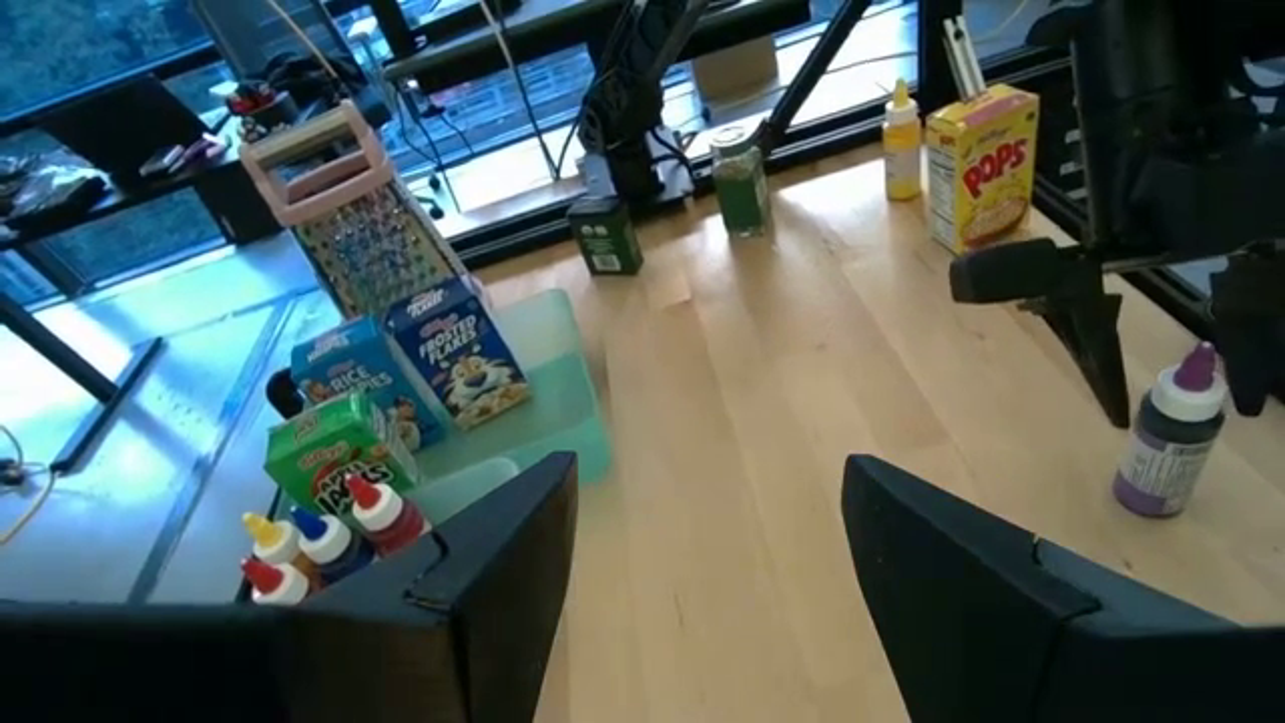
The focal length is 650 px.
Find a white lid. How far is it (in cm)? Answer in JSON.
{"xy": [324, 549], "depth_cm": 40.1}
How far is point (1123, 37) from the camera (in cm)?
29.2
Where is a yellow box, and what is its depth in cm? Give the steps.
Location: (984, 127)
Endpoints: (930, 168), (1033, 168)
Size in the image = 1033 - 930 = 103 px
Real size: about 8.5 cm
Distance = focal length * real size / size in the image = 650 * 8.5 / 103 = 53.6 cm
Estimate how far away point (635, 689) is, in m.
0.381
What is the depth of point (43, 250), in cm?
327.8
